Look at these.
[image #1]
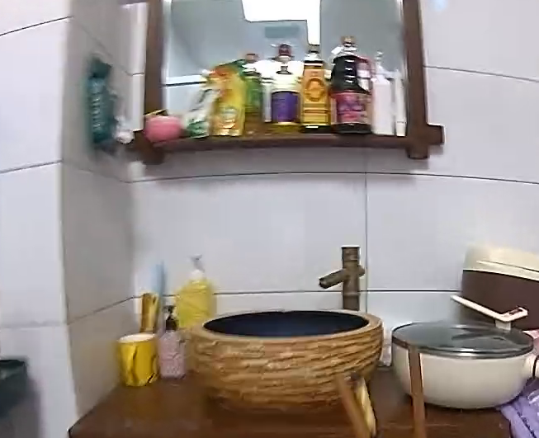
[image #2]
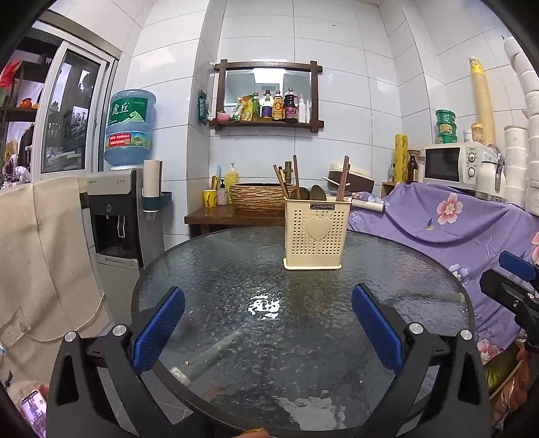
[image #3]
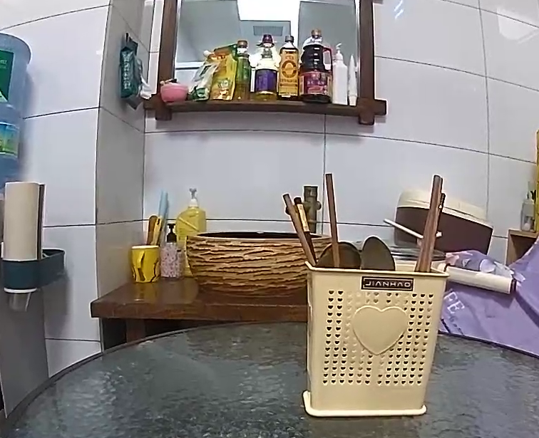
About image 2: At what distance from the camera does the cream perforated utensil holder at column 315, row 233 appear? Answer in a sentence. The cream perforated utensil holder at column 315, row 233 sits 43.2 cm from the camera.
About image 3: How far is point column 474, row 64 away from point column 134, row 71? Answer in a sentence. Measured point to point, point column 474, row 64 and point column 134, row 71 are 116.6 cm apart.
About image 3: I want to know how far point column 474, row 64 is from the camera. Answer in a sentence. In camera coordinates, point column 474, row 64 has a depth of 144.1 cm.
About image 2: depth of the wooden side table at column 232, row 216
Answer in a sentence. Measured from the camera, the wooden side table at column 232, row 216 is 102.0 cm away.
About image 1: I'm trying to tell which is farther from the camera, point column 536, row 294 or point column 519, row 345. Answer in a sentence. Seen from the camera, of point column 536, row 294 and point column 519, row 345 the further one is point column 536, row 294.
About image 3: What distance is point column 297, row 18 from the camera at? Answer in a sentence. The camera sees point column 297, row 18 at a depth of 144.7 cm.
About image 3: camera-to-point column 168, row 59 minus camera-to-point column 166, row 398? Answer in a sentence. The depth of point column 168, row 59 minus the depth of point column 166, row 398 comes out to 95.3 cm.
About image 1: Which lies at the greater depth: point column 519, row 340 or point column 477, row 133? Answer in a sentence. Given point column 519, row 340 and point column 477, row 133, the farther one from the lens is point column 477, row 133.
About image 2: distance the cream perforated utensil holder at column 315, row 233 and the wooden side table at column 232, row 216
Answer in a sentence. The distance of the cream perforated utensil holder at column 315, row 233 from the wooden side table at column 232, row 216 is about 65.5 cm.
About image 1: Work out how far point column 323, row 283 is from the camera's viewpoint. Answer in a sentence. Point column 323, row 283 appears at a camera distance of 112.3 cm.
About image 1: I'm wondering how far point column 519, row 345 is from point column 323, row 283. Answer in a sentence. The direct distance between point column 323, row 283 and point column 519, row 345 works out to 45.8 cm.
